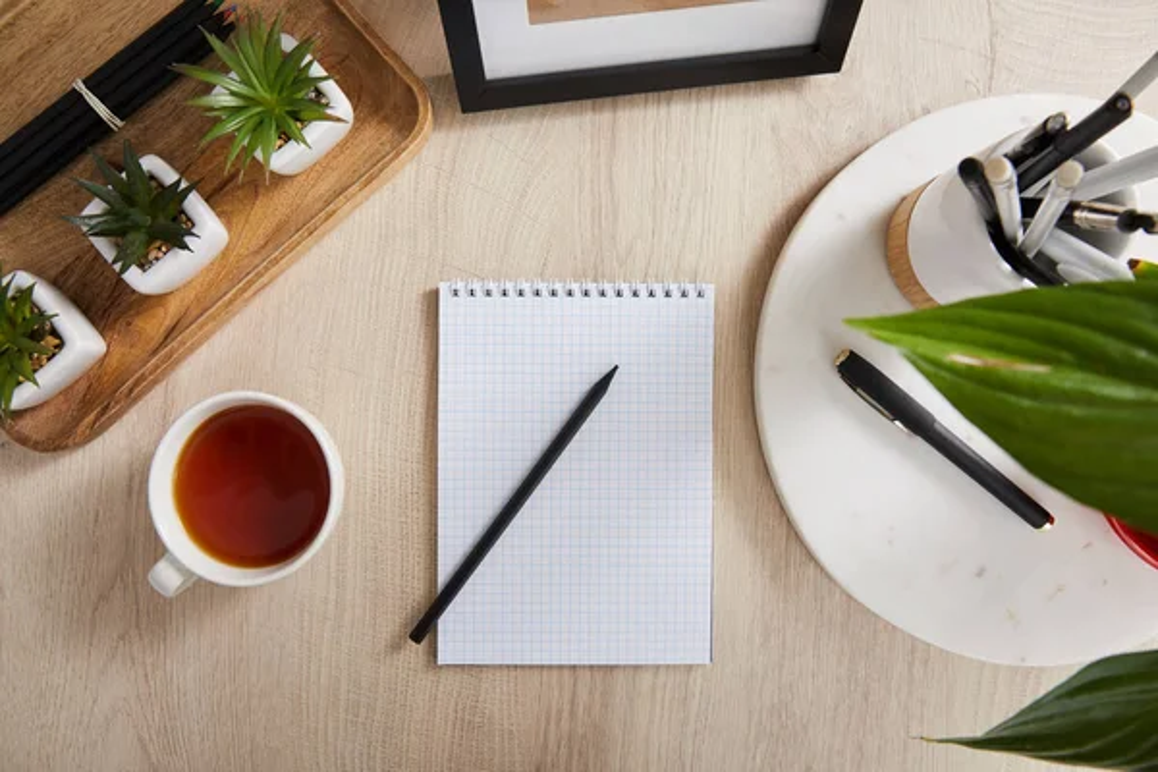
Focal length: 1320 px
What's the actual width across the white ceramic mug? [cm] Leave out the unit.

9.4

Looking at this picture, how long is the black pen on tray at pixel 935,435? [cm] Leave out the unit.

14.1

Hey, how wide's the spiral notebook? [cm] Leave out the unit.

14.7

